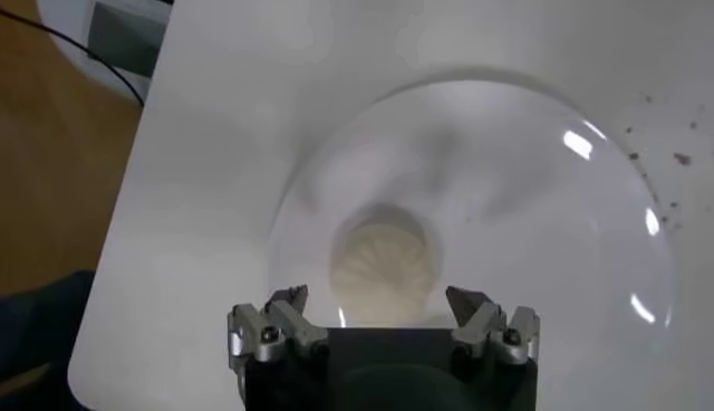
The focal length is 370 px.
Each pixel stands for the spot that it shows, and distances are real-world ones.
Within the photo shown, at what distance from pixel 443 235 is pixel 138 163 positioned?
10.18 inches

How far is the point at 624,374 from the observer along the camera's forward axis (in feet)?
1.00

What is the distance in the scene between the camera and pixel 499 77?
307 mm

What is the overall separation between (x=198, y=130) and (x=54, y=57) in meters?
1.19

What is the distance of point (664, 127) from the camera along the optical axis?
308 millimetres

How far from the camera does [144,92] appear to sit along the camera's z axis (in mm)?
867

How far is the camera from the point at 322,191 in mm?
289

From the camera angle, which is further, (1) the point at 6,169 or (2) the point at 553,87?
(1) the point at 6,169

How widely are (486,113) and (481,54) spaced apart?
0.187 feet

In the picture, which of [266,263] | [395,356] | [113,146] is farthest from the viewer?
[113,146]

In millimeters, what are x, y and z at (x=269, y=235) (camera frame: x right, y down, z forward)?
(-76, 21, 307)

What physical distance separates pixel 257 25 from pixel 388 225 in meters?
0.20

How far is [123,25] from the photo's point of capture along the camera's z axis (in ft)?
2.76

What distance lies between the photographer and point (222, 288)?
12.08 inches

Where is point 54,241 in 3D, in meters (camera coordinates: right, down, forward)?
(-0.941, 0.098, 1.123)

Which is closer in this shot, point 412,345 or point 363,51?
point 412,345

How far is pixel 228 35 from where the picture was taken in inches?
11.99

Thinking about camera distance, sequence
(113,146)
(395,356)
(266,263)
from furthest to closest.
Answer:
(113,146) > (266,263) > (395,356)

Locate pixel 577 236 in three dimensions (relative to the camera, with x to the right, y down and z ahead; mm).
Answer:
(178, 22, 302)

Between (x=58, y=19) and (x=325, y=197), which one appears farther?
(x=58, y=19)

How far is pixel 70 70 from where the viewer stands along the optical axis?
110.6 cm

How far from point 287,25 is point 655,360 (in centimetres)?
41.0

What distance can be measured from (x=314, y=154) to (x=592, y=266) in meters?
0.24
